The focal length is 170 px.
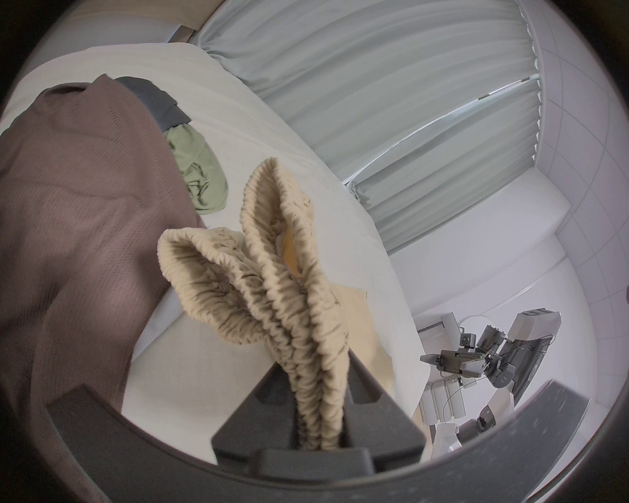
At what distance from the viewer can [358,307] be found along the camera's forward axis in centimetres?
40.2

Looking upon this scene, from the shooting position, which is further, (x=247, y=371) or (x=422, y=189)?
(x=422, y=189)

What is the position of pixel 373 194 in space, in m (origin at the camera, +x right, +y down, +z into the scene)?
(0.536, -0.526, 1.454)

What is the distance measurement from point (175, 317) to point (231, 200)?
18.8 centimetres

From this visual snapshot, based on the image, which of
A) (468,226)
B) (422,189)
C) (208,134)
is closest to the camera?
(208,134)

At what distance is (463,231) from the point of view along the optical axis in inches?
66.73

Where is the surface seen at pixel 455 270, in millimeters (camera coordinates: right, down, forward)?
(1730, 235, 1704)

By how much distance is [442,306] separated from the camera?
75.63 inches

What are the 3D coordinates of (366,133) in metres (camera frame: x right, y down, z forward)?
(0.365, -0.827, 1.016)

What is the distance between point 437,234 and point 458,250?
1.081ft

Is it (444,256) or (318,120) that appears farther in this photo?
(444,256)

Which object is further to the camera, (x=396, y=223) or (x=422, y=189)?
(x=396, y=223)

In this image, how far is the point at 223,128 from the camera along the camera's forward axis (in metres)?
0.30

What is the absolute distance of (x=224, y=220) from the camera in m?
0.22

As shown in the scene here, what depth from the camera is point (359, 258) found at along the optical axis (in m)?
0.63

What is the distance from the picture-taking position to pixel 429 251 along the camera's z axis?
6.305ft

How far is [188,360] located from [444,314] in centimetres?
267.9

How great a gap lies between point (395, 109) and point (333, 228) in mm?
1051

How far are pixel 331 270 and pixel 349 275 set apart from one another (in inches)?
3.92

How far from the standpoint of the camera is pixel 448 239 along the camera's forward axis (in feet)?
5.88

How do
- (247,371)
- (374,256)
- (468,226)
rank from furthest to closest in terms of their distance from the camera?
(468,226), (374,256), (247,371)

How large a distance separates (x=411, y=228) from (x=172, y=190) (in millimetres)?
2205

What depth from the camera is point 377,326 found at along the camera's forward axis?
17.79 inches
